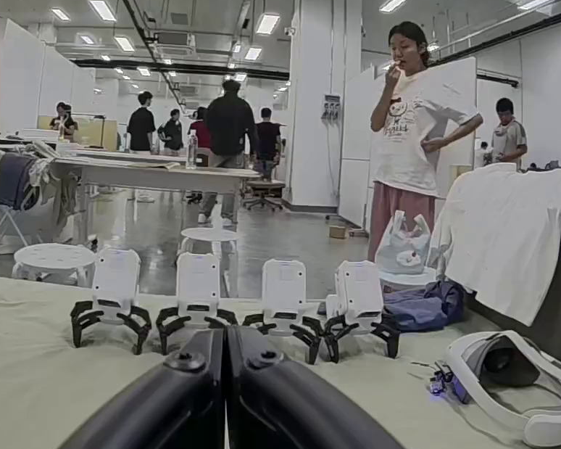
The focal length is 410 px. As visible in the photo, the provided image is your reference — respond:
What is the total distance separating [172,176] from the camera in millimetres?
2267

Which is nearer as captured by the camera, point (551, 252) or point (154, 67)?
point (551, 252)

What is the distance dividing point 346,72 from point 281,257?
364.8cm

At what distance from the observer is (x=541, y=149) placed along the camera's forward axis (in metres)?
6.903

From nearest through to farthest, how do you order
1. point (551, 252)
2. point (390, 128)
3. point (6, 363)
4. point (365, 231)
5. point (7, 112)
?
point (6, 363)
point (551, 252)
point (390, 128)
point (365, 231)
point (7, 112)

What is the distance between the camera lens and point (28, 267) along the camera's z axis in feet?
4.027

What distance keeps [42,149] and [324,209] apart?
4.522 m

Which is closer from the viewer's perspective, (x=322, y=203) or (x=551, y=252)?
(x=551, y=252)

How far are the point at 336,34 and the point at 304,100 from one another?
3.976ft

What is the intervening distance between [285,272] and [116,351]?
37.1 centimetres

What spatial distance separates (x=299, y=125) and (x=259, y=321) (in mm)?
5537

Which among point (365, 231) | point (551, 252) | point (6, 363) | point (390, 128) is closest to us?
point (6, 363)

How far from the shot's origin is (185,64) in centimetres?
745.1

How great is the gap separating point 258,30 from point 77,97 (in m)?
3.844

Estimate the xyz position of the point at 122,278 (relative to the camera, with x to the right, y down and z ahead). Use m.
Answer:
(-0.312, 0.116, 0.784)

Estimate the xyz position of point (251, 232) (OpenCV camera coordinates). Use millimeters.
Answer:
(-324, 94, 4703)

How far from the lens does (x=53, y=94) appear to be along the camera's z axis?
22.828ft

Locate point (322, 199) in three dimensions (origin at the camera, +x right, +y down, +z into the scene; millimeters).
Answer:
(642, -363, 6205)

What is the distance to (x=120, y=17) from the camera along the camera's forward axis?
23.998 feet

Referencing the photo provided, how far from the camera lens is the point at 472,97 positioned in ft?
9.994

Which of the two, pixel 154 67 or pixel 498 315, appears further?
pixel 154 67

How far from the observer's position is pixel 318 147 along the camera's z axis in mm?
6130

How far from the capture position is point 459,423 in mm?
573
